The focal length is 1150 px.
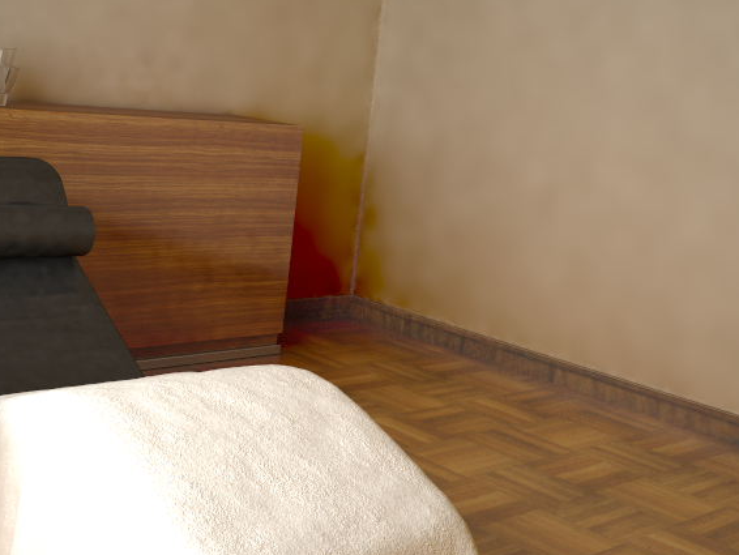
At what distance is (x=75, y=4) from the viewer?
13.5 ft

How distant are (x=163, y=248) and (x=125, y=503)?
2.29m

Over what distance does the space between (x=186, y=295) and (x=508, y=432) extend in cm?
123

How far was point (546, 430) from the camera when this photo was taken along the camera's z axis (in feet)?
13.1

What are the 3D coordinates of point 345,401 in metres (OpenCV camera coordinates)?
(-0.05, 0.24, 2.32)

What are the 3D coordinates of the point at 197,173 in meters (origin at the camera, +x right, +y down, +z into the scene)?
(-0.62, -0.37, 4.13)

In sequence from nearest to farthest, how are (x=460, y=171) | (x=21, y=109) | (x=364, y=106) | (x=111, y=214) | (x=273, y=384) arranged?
(x=273, y=384), (x=21, y=109), (x=111, y=214), (x=460, y=171), (x=364, y=106)

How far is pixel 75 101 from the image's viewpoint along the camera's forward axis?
13.8 ft

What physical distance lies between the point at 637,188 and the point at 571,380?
0.80m

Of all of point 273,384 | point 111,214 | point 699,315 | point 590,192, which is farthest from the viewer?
point 590,192

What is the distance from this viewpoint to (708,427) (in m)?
4.18

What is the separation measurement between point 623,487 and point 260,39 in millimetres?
2337

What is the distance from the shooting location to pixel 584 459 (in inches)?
148

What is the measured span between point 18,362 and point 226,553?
3.50 feet

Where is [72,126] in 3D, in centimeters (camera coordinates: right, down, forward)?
(-97, -49, 373)

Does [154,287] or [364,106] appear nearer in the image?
[154,287]

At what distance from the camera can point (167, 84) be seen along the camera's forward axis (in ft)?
14.7

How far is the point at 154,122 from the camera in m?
3.95

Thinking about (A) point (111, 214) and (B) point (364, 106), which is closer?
(A) point (111, 214)

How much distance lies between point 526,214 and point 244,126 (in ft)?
4.02

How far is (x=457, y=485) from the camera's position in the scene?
339 centimetres

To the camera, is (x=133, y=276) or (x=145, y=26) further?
(x=145, y=26)

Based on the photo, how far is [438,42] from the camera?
16.3 ft
